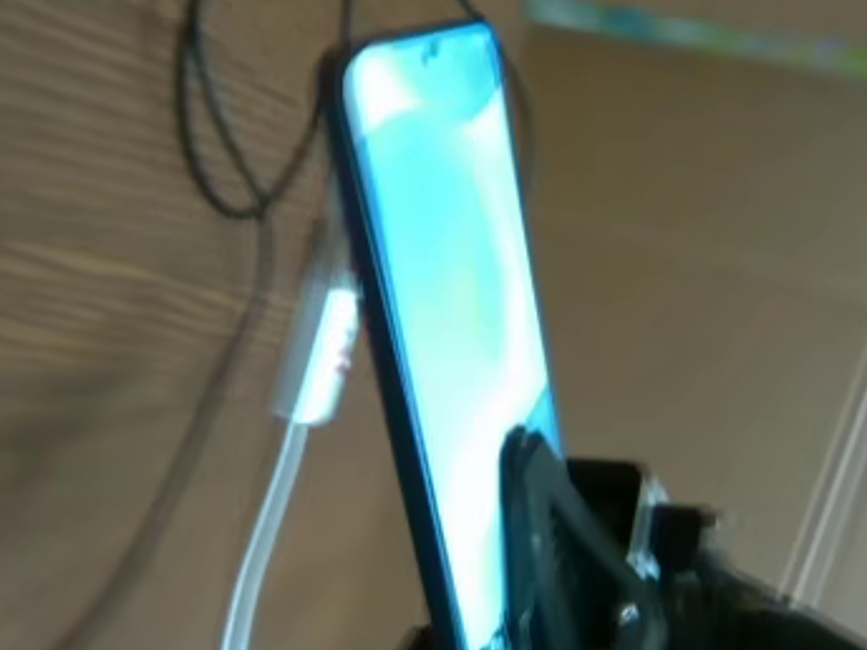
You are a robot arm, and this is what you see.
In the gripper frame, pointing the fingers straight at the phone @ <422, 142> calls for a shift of 2.3 centimetres right and 2.8 centimetres up.
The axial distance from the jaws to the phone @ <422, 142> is 10.1 centimetres.
